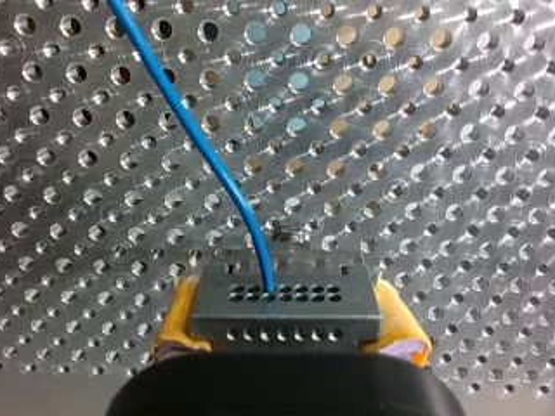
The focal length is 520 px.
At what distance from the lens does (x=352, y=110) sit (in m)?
0.242

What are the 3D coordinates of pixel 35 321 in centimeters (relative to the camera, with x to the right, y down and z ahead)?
(-13.7, 6.4, 29.5)

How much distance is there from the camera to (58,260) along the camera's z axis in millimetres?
278

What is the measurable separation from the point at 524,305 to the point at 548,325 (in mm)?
20

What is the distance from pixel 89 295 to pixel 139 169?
8.2 centimetres

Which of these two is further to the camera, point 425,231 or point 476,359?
point 476,359

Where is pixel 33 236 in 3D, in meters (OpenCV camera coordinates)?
(-0.127, 0.015, 0.273)

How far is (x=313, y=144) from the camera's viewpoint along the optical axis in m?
0.250

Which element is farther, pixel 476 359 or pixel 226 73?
pixel 476 359

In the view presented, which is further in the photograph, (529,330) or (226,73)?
(529,330)

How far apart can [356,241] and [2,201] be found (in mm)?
181

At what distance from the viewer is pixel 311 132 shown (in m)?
0.247

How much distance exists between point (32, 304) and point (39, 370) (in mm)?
47

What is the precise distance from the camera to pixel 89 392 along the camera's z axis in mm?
314

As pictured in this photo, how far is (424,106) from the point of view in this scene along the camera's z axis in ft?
0.787

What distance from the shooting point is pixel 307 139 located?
9.76 inches

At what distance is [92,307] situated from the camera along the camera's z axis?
290mm

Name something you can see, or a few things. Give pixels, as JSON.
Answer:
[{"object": "grey connector", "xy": [285, 304]}, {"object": "blue cable", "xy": [195, 130]}]
